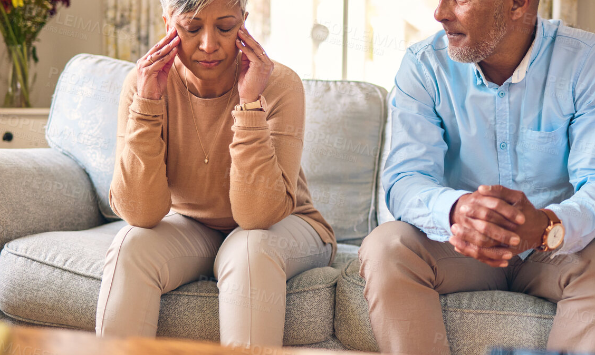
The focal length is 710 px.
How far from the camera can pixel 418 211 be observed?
1.42 metres

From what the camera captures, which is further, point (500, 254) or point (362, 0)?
point (362, 0)

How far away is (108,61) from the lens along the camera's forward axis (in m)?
2.18

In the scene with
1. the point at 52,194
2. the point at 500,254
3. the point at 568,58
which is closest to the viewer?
the point at 500,254

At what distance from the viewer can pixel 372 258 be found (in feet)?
4.53

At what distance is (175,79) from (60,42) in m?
2.24

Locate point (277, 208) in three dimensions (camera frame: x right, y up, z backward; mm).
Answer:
(-42, -66, -1476)

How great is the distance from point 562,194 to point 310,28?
237 centimetres

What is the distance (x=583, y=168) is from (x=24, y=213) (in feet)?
4.23

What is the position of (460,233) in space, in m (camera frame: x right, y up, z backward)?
(0.30, -0.10, -1.28)

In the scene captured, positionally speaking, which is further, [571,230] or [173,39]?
[173,39]

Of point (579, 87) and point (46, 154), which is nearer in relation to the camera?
point (579, 87)

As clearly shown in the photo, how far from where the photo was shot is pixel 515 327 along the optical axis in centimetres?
135

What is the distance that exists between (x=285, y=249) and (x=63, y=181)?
0.78 metres

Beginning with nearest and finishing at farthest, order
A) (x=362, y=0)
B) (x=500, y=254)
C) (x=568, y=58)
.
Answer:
(x=500, y=254) < (x=568, y=58) < (x=362, y=0)

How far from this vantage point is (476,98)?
5.04ft

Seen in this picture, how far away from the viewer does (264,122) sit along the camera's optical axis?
149 cm

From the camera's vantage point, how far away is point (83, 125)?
2082 mm

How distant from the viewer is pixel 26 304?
1594mm

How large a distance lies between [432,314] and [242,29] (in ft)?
2.42

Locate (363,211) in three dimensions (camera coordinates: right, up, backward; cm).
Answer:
(19, -10, -203)

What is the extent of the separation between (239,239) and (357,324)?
299 mm

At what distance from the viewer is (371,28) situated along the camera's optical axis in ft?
12.0
